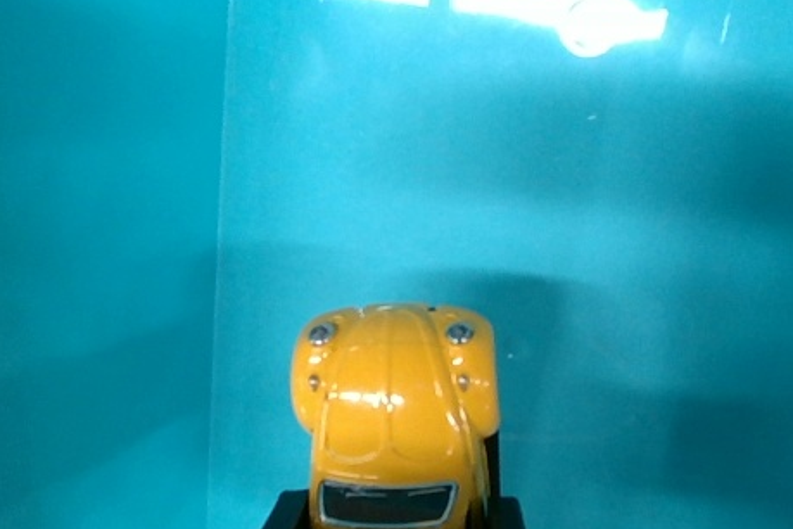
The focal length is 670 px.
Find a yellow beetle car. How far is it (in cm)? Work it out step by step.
Pixel: (391, 381)
Opposite edges: (309, 511), (487, 499)
Apparent size = sqrt((487 - 309)^2 + (511 - 499)^2) = 178 px
Actual size ≈ 3.8 cm
Depth = focal length * actual size / apparent size = 670 * 3.8 / 178 = 14.3 cm
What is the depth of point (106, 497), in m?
0.214
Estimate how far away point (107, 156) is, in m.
0.179
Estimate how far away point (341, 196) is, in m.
0.224
